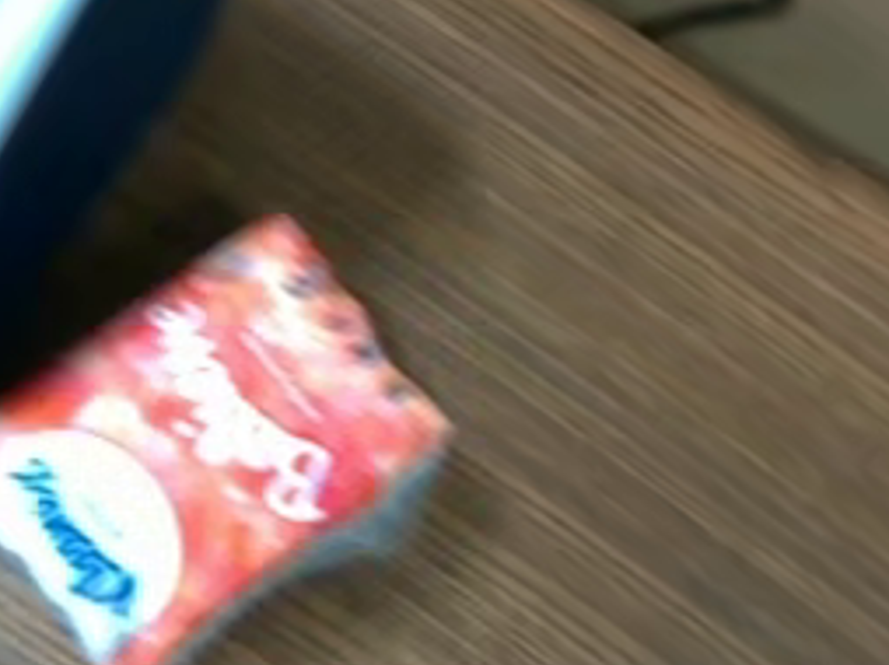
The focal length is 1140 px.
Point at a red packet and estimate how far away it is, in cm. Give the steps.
Pixel: (190, 453)
Edge pixels: (35, 581), (376, 342)
Span in the image = sqrt((376 - 35)^2 + (581 - 342)^2) = 416 px
Physical span ≈ 6.4 cm
Distance from the camera = focal length * physical span / span in the image = 1140 * 6.4 / 416 = 17.5 cm
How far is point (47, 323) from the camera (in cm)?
21.4
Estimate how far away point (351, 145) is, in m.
0.234
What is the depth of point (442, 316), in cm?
22.7
